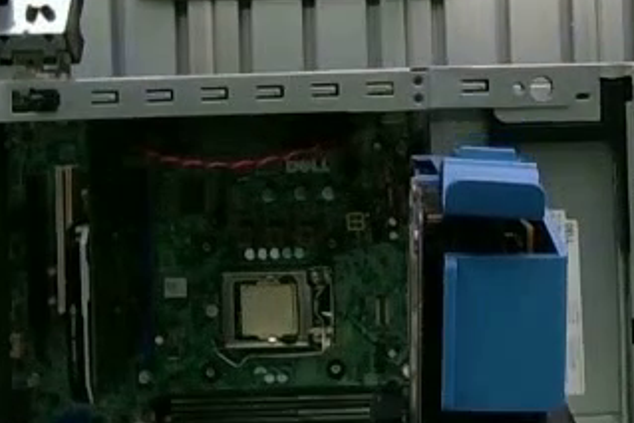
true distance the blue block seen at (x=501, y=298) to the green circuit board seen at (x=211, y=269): 14.6 in
